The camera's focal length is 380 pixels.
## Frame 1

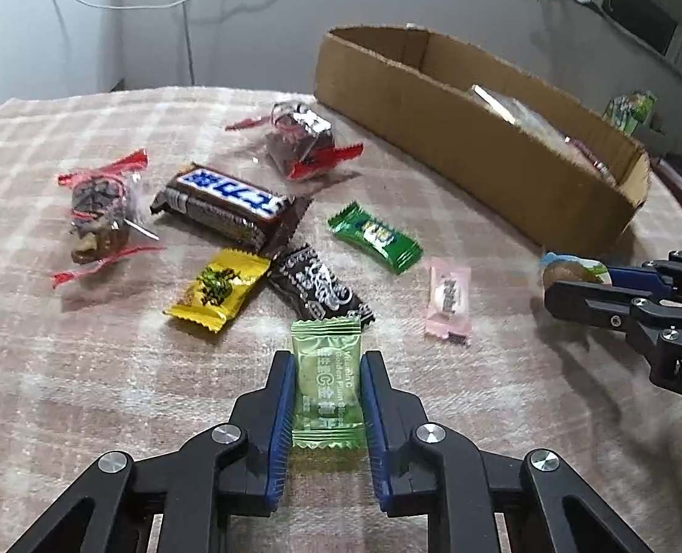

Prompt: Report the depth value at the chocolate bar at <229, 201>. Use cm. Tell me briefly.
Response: Around 16.3 cm.

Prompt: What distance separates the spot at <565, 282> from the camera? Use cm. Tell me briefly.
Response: About 14.6 cm.

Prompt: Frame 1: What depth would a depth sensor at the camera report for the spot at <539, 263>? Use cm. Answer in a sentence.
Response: It's 20.5 cm away.

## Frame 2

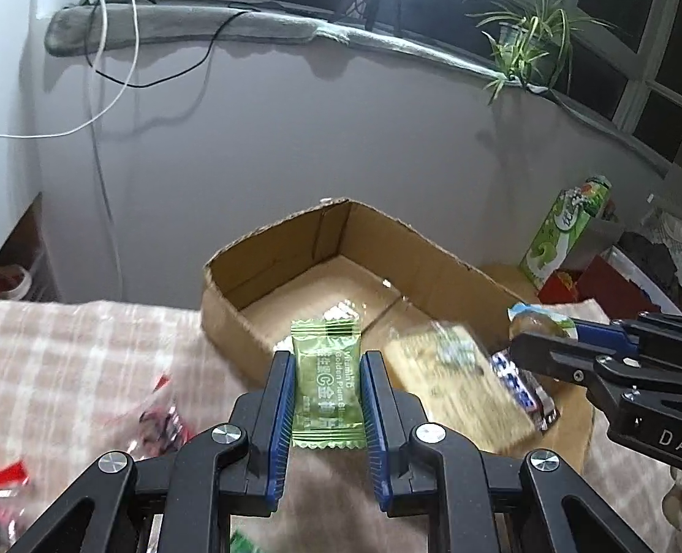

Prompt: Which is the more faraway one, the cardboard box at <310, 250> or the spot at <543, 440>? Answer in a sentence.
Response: I'd go with the cardboard box at <310, 250>.

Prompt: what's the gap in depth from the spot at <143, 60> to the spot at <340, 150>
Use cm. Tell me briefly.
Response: 17.7 cm, approximately.

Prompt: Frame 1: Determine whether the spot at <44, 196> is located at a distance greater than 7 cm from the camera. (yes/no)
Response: yes

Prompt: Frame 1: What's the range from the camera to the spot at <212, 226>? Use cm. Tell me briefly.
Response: 16.8 cm or so.

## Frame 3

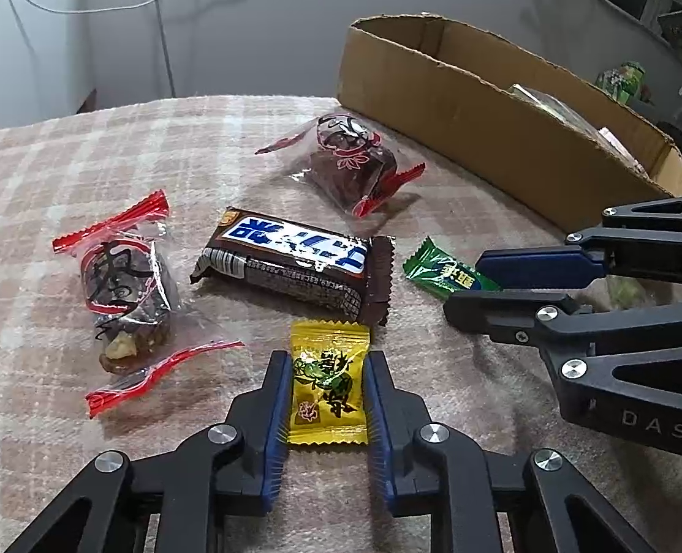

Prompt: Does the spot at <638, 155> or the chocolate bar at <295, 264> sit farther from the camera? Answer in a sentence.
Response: I think the spot at <638, 155>.

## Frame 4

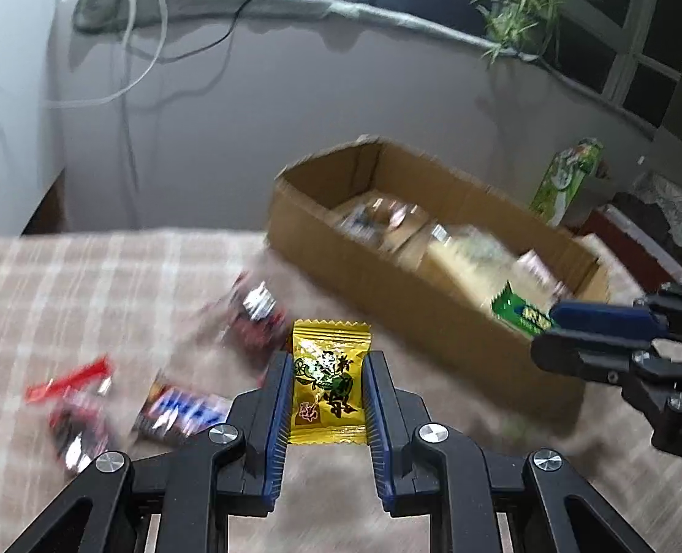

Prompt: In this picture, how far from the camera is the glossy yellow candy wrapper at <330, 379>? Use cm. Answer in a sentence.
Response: The depth is 11.1 cm.

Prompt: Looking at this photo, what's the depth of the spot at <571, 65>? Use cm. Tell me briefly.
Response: 141.6 cm.

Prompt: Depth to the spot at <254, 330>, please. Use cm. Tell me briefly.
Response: Somewhere near 19.9 cm.

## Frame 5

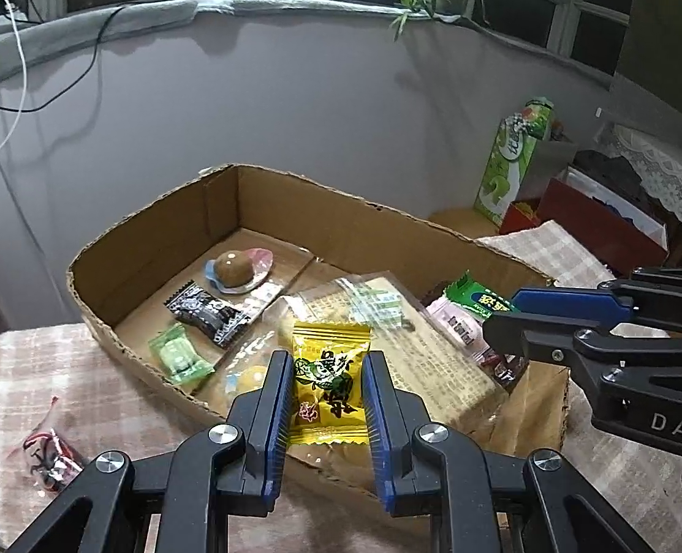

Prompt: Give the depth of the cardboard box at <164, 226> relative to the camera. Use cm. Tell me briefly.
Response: About 23.3 cm from the camera.

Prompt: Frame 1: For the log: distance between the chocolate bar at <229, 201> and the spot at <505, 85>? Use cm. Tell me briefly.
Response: Estimated: 30.0 cm.

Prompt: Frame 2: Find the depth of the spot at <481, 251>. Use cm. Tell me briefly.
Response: Estimated at 84.8 cm.

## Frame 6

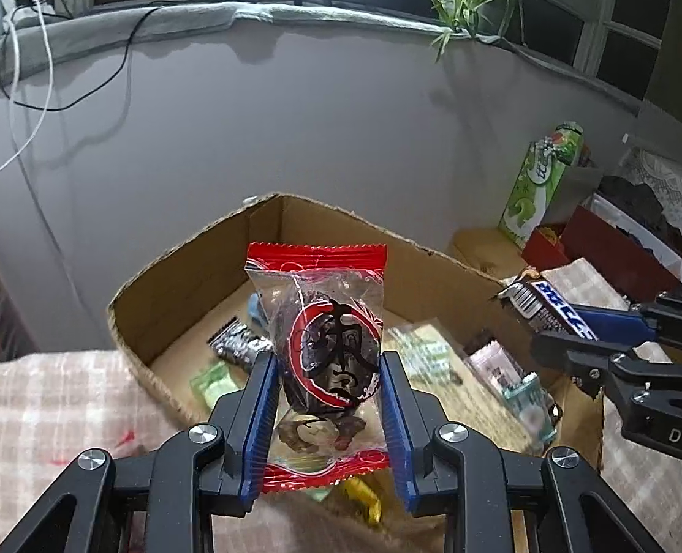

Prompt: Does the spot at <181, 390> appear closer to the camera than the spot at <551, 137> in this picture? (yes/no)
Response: yes

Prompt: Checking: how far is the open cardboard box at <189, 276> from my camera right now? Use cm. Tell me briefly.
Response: Maybe 22.3 cm.

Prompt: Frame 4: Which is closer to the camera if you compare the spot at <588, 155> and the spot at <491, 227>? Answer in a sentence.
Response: The closer one is the spot at <491, 227>.

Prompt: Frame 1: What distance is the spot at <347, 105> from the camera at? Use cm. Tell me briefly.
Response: Roughly 26.3 cm from the viewpoint.

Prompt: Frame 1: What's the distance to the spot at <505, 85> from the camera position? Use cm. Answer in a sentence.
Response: The camera is 31.0 cm from the spot at <505, 85>.

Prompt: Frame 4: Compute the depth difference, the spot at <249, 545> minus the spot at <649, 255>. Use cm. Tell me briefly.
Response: Approximately -49.7 cm.

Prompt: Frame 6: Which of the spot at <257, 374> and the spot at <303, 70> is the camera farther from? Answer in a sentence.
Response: The spot at <303, 70> is deeper.

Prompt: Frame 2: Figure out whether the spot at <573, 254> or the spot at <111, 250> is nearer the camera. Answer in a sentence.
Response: That would be the spot at <111, 250>.

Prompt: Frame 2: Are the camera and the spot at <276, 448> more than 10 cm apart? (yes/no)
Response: no

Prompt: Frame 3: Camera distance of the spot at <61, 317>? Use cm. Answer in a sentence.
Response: I'd say 11.9 cm.

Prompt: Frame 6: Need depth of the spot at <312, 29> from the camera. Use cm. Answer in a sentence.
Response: It's about 44.9 cm away.

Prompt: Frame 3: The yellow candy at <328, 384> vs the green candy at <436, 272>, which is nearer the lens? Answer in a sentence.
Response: The nearer one is the yellow candy.

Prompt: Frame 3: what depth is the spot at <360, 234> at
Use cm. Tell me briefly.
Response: 17.1 cm from the camera.

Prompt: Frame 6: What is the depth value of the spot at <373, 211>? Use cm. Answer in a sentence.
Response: Its depth is about 70.9 cm.

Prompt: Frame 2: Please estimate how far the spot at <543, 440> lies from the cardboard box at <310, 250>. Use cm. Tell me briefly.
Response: About 24.1 cm.

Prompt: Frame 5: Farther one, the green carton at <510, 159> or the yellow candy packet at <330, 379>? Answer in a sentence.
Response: The farther one is the green carton.

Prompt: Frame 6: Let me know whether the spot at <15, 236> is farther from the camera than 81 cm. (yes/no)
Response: no

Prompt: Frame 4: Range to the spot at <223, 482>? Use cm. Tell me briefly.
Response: About 6.1 cm.

